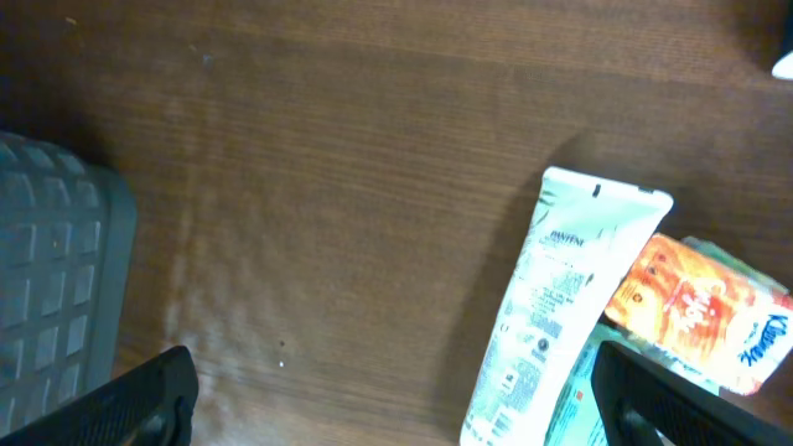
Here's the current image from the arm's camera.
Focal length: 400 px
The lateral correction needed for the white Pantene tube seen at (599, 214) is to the right.
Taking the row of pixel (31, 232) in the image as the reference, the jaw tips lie below it.
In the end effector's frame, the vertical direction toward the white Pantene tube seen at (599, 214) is down.
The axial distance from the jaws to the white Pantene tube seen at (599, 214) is 13.9 centimetres.
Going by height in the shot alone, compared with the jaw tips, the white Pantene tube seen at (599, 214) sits higher.
